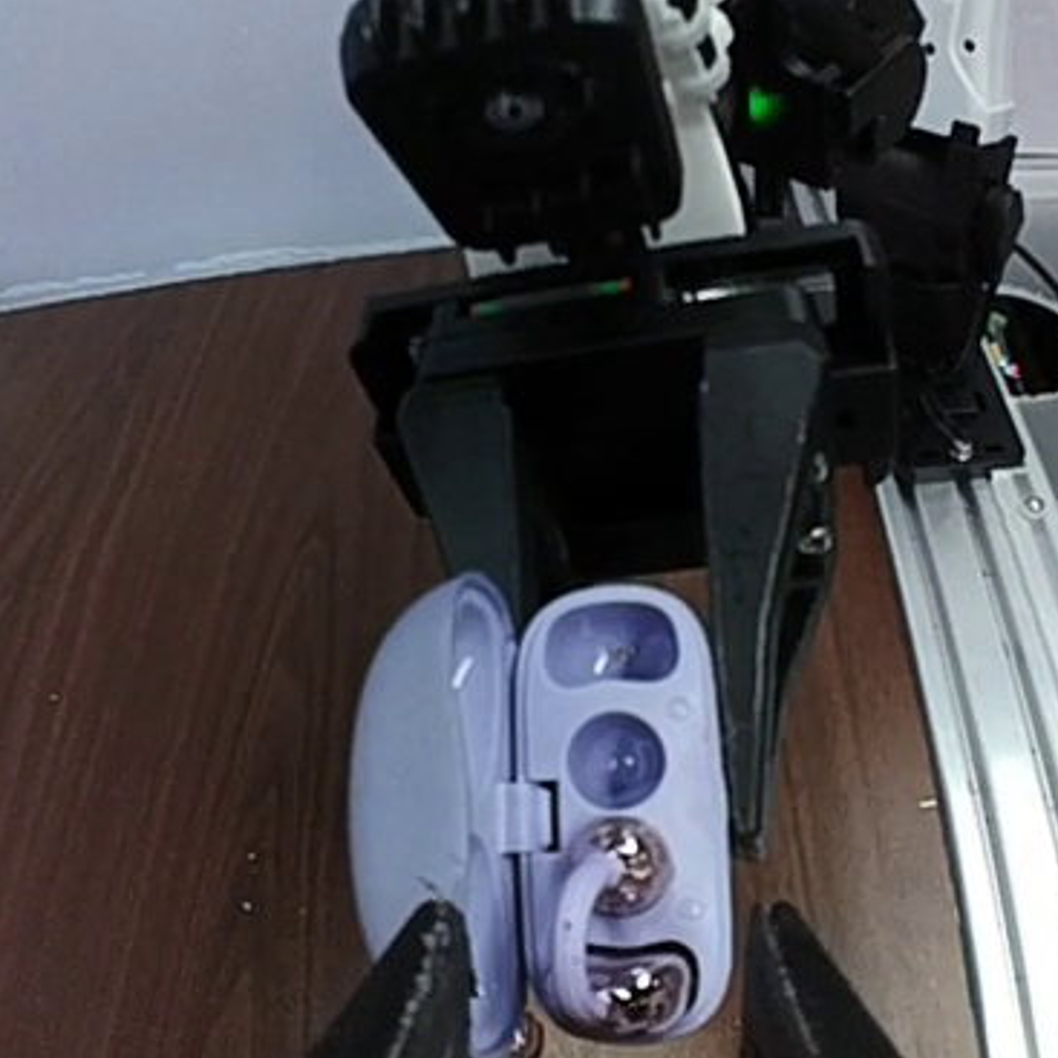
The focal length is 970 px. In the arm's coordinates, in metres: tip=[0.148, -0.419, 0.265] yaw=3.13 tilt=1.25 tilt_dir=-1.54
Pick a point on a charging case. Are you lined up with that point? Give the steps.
Charging case: at (497, 745)
Going straight down, the gripper lands at: (628, 995)
Offset right in the picture ≈ -0.016 m
Offset up in the picture ≈ 0.032 m
Picture right, in the arm's axes = (cos(yaw), sin(yaw)) = (cos(3.13), sin(3.13)) = (-1.000, 0.012)
Picture up, in the arm's axes = (-sin(yaw), cos(yaw)) = (-0.012, -1.000)
Move = offset right * picture right + offset up * picture up = -0.016 * (-1.000, 0.012) + 0.032 * (-0.012, -1.000) = (0.016, -0.032) m
New position = tip + move = (0.148, -0.419) + (0.016, -0.032) = (0.164, -0.451) m
Distance to move = sqrt(0.016^2 + (-0.032)^2) = 0.036 m
Lined up (within 0.02 m)? 0.036 >= 0.02, so no
